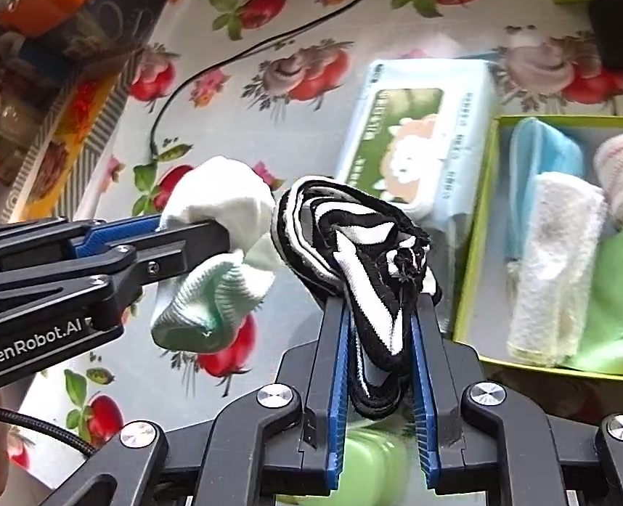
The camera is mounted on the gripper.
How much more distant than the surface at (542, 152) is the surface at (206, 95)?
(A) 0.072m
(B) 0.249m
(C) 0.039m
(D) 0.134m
(B)

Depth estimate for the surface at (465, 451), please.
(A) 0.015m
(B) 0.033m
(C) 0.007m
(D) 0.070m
(D)

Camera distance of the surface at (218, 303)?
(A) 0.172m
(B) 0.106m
(A)

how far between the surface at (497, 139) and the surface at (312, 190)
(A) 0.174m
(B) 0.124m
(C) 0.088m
(A)

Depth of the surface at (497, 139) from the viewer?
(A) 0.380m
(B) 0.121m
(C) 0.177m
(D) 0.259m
(D)

